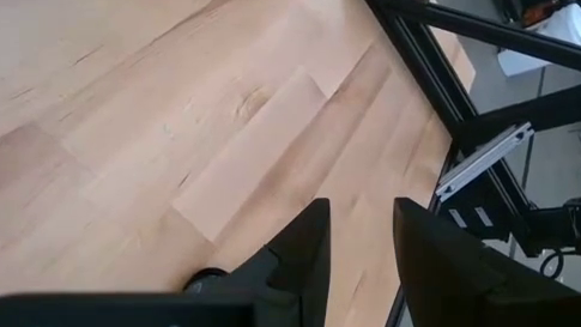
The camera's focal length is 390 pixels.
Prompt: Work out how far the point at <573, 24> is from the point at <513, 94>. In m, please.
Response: 0.68

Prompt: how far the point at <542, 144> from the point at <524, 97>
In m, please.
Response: 0.44

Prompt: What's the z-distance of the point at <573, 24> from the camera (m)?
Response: 2.60

